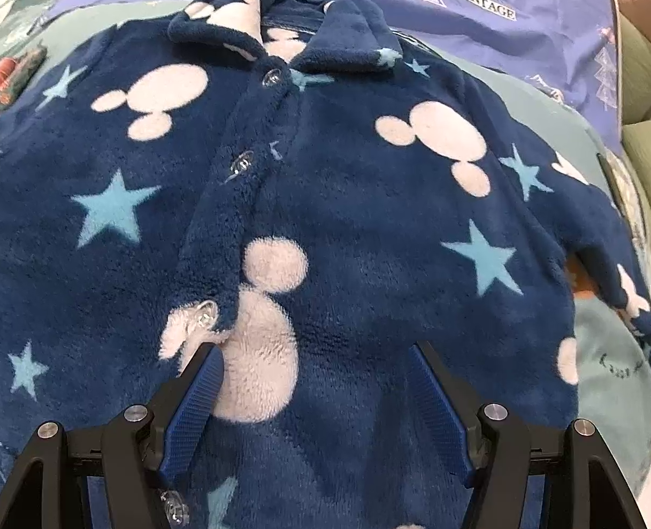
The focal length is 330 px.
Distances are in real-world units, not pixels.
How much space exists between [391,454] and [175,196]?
151 millimetres

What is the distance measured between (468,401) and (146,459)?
0.080m

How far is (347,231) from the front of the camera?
6.14 inches

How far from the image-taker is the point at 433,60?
251 mm

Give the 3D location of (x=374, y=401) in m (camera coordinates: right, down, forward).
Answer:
(0.019, 0.054, 0.122)

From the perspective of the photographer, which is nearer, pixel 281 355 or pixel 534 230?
pixel 281 355

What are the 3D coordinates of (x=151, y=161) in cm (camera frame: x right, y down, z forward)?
(-9.4, -5.5, 15.6)

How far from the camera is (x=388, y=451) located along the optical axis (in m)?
0.114

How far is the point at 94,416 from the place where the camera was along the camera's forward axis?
0.094m

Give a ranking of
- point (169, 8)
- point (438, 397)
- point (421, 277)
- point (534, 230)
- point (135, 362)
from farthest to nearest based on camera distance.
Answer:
point (169, 8)
point (534, 230)
point (421, 277)
point (135, 362)
point (438, 397)

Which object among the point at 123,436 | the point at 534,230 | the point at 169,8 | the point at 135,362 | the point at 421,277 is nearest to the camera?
the point at 123,436

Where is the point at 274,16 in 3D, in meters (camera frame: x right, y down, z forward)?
(-0.048, -0.241, 0.253)

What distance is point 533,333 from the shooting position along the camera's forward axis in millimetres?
152

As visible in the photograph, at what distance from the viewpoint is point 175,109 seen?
175 millimetres

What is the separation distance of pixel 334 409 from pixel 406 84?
0.235m

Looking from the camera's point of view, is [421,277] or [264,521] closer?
[264,521]

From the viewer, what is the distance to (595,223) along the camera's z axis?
20.9 centimetres

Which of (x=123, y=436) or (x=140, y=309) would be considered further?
(x=140, y=309)

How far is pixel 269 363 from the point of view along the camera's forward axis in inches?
4.75

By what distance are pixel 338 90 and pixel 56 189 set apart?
0.191 meters

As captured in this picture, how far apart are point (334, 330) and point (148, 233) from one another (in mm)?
94

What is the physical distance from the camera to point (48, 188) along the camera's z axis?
0.133 meters

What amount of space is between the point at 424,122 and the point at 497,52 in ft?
1.635
